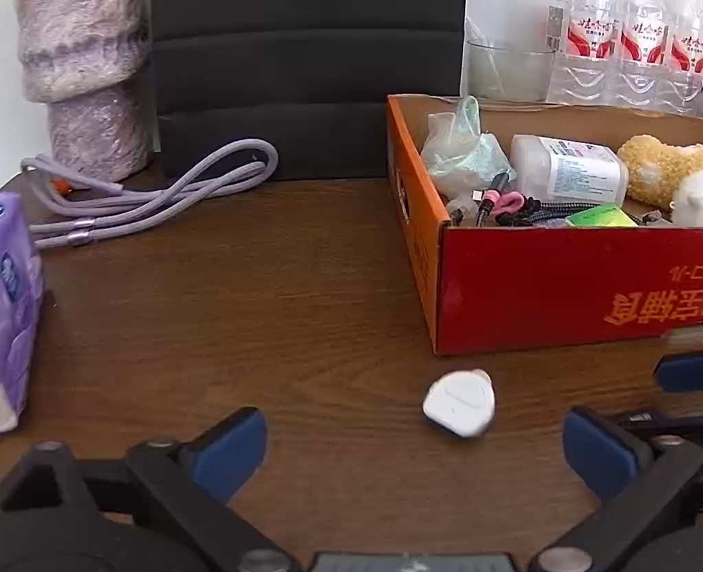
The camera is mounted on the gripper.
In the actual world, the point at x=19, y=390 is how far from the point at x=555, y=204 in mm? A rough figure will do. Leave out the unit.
353
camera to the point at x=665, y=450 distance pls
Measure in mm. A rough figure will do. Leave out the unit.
85
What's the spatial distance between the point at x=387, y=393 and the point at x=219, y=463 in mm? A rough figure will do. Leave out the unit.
123
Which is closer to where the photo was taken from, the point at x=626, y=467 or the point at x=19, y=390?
point at x=626, y=467
